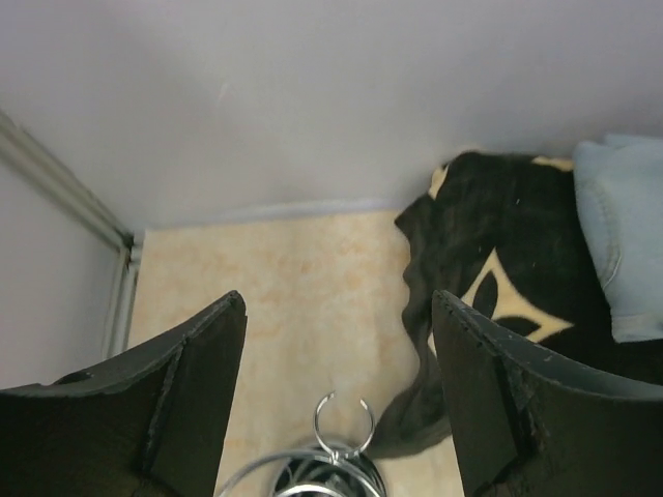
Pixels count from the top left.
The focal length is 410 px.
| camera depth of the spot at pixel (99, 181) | 56.8 centimetres |
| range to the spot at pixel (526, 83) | 46.7 centimetres |
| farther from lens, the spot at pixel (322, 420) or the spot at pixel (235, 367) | the spot at pixel (322, 420) |
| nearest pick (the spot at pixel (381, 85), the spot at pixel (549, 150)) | the spot at pixel (381, 85) |
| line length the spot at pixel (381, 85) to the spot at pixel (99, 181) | 41.2 centimetres |
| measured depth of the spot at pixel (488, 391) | 9.3 centimetres |
